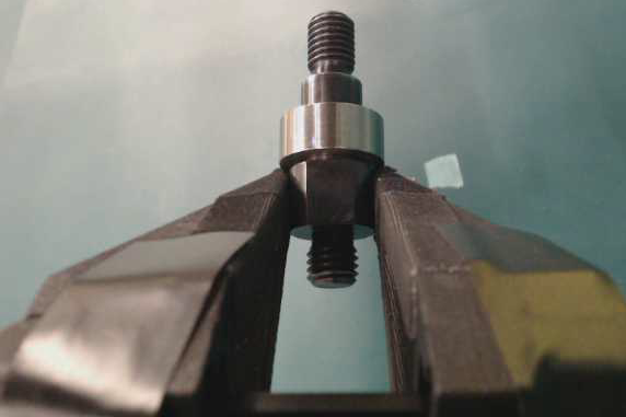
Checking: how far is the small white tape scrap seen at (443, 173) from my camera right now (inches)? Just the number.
9.1
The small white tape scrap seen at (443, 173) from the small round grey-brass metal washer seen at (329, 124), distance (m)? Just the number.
0.084
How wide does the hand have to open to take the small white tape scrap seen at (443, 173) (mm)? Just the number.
11
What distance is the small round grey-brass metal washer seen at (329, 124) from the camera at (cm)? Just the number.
15.6
